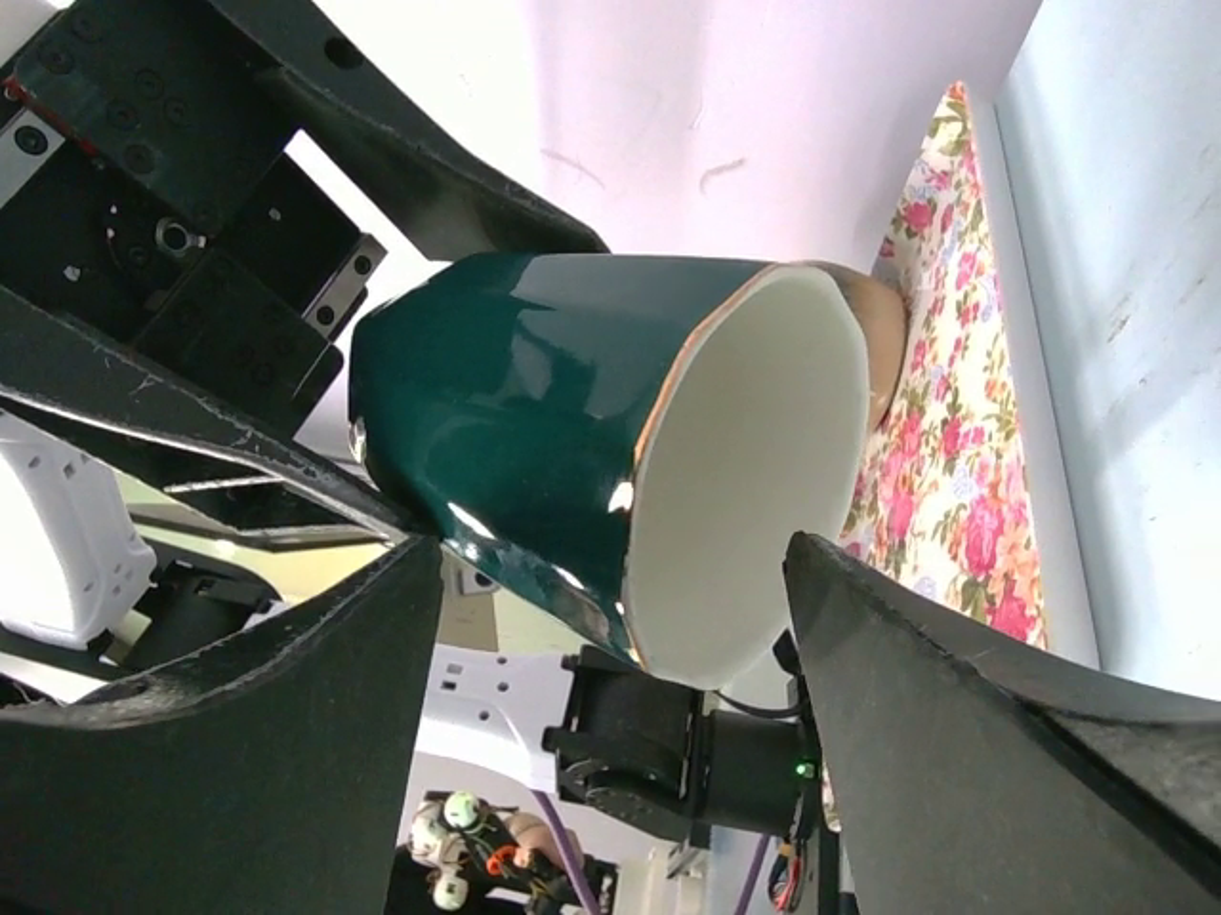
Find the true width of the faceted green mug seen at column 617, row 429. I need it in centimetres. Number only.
6.9
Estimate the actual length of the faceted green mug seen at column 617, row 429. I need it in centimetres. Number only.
10.7
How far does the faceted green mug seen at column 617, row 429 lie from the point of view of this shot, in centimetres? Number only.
11.1
